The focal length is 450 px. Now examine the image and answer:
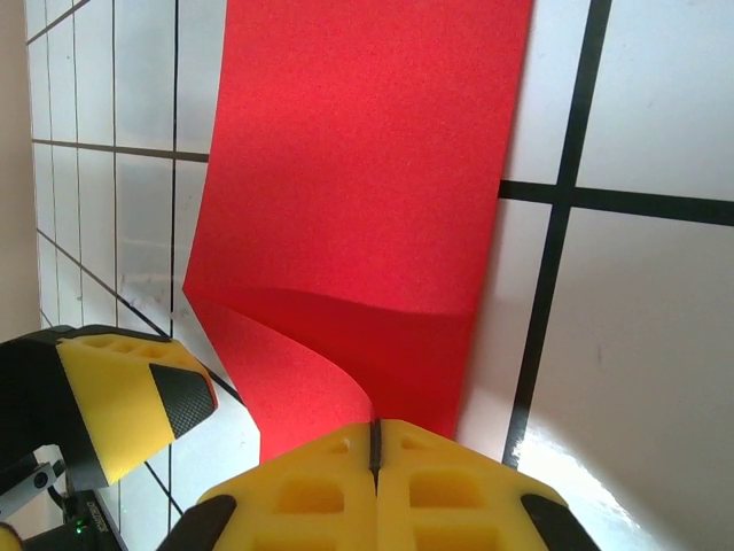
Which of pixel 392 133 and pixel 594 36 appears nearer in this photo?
pixel 594 36

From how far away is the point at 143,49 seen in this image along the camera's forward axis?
0.811 ft

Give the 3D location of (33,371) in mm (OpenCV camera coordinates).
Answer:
(-123, 34, 166)

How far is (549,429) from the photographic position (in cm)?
9.8

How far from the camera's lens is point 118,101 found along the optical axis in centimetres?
28.5

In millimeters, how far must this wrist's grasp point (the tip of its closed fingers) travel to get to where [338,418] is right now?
55

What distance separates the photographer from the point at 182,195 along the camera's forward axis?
0.23 m

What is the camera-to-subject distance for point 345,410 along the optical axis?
0.470 ft

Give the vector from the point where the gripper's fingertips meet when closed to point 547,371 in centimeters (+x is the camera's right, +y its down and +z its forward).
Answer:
(3.7, -1.5, 0.4)

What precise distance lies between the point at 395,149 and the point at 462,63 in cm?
2.7

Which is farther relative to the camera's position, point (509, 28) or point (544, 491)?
point (509, 28)

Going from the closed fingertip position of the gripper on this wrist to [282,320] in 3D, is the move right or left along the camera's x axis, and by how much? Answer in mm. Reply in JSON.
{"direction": "left", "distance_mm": 32}

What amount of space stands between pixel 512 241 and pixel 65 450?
7.01 inches

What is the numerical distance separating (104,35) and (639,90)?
33.1 centimetres

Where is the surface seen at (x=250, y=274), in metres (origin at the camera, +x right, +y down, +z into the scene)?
(-0.045, -0.002, 0.174)

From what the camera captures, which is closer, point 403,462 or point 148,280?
point 403,462

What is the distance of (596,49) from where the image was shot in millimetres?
85

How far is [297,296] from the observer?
0.15m

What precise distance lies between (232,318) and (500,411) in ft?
0.39

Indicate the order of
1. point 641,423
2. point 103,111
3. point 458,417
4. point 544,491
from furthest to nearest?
point 103,111 > point 458,417 > point 641,423 > point 544,491

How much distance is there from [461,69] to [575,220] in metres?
0.04

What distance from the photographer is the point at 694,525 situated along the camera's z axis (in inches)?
3.15

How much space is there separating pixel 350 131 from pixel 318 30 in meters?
0.04

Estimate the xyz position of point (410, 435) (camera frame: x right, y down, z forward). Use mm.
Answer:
(8, 28, 82)

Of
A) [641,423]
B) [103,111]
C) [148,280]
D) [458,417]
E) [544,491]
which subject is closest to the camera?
[544,491]

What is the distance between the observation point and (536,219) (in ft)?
0.32

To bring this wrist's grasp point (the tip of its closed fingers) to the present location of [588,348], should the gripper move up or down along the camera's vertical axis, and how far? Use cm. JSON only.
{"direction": "up", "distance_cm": 2.1}
